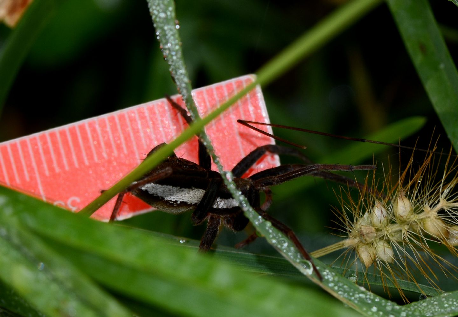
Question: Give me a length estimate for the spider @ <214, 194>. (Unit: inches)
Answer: about 0.9 inches

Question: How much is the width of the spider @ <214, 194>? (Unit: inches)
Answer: about 0.5 inches

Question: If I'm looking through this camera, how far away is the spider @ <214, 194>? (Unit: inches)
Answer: about 2.3 inches

